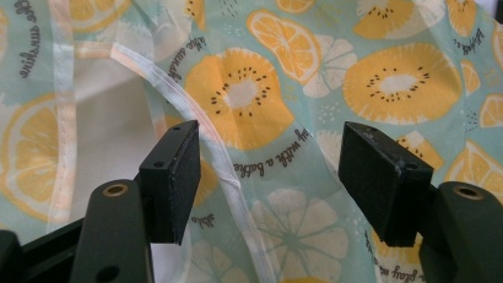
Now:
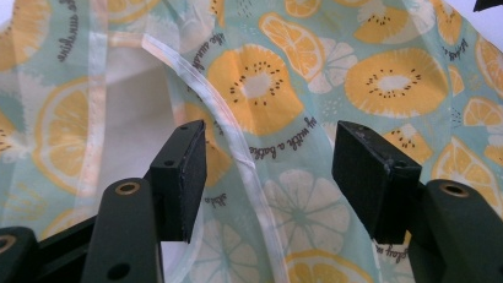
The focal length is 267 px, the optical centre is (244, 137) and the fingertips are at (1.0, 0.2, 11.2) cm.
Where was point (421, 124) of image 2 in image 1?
[429, 130]
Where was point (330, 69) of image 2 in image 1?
[327, 69]
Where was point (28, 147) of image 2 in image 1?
out of view
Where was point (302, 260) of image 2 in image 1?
out of view
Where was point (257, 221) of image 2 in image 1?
[245, 245]
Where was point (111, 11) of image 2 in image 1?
[77, 20]
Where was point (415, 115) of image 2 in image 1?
[422, 121]
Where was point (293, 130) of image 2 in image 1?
[283, 144]
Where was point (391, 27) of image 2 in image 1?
[395, 20]
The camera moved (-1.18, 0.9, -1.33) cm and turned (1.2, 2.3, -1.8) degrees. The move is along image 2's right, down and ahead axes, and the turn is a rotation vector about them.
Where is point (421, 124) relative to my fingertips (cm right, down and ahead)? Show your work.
Same point in image 1: (429, 130)
Lens distortion: small
Without the rotation = (429, 130) rotated by (-1.2, -2.3, 1.8) degrees = (414, 141)
Disparity in y = 141 - 124 = 17 px
Pixels from centre = 141 - 137 = 4 px
Depth = (focal length * move down - pixels from centre * move ahead) / disparity = (267 * 0.9 - 4 * (-1.33)) / 17 = (240.3 - (-5.32)) / 17 = 245.62 / 17 = 14.4 cm
Right of the camera = (x - centre x) * depth / focal length = (421 - 244) * 14.4 / 267 = 9.5 cm
Down from the camera = (y - centre y) * depth / focal length = (124 - 137) * 14.4 / 267 = -0.7 cm
From the fingertips = (right, down, depth) - fingertips = (9.5, -0.7, 14.4) - (1.0, 0.2, 11.2) = (8.5, -0.9, 3.2) cm
Between the fingers? no
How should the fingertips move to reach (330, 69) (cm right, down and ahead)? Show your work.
Same point in image 1: (327, 69)
Lens distortion: small
Without the rotation = (327, 69) rotated by (-1.2, -2.3, 1.8) degrees = (317, 78)
Disparity in x = 317 - 330 = -13 px
Pixels from centre = 317 - 244 = 73 px
Depth = (focal length * move right - pixels from centre * move ahead) / disparity = (267 * (-1.18) - 73 * (-1.33)) / (-13) = (-315.06 - (-97.09)) / (-13) = -217.97 / (-13) = 16.8 cm
Right of the camera = (x - centre x) * depth / focal length = (330 - 244) * 16.8 / 267 = 5.4 cm
Down from the camera = (y - centre y) * depth / focal length = (69 - 137) * 16.8 / 267 = -4.3 cm
From the fingertips = (right, down, depth) - fingertips = (5.4, -4.3, 16.8) - (1.0, 0.2, 11.2) = (4.4, -4.5, 5.6) cm
Between the fingers? no
